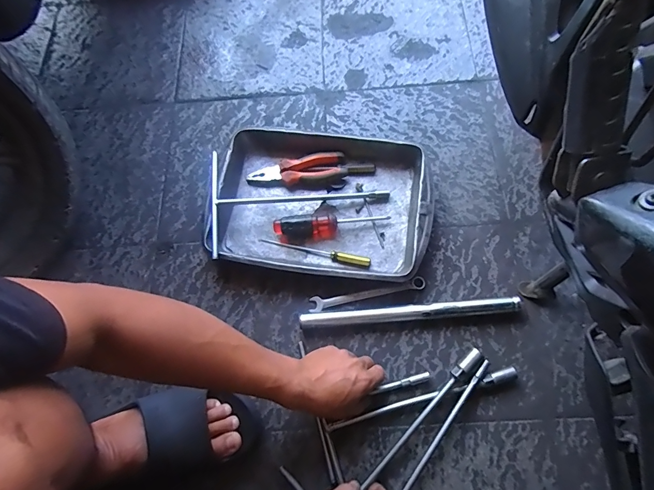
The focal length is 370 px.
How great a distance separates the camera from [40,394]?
0.272 metres

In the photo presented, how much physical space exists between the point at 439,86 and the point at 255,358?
0.597m

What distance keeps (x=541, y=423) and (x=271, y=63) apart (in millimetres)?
791

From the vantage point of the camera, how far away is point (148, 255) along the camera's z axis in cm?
65.0

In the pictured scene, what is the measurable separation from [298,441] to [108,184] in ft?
1.851

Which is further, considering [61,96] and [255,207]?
[61,96]

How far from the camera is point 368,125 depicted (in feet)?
2.287

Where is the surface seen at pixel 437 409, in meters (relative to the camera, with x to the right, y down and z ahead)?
(0.160, 0.235, 0.525)

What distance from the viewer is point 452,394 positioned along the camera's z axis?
52.4 centimetres

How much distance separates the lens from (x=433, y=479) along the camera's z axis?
499mm

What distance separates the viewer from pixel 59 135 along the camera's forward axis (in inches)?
22.48

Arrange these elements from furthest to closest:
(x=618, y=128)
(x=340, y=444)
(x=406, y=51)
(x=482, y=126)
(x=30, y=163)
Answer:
(x=406, y=51), (x=482, y=126), (x=30, y=163), (x=340, y=444), (x=618, y=128)

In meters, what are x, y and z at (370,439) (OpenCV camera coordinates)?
(0.063, 0.276, 0.525)

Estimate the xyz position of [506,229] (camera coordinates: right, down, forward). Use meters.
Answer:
(0.299, -0.025, 0.604)

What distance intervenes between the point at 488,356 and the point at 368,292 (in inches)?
7.91

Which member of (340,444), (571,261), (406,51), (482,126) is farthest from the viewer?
(406,51)

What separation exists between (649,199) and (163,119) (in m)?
0.775

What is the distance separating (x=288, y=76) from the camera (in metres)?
0.751

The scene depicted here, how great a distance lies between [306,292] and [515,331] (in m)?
0.326

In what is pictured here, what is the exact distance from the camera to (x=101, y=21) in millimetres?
862

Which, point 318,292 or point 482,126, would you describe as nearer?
point 318,292

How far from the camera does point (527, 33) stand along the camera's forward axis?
35.4 centimetres

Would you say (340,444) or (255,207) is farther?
(255,207)
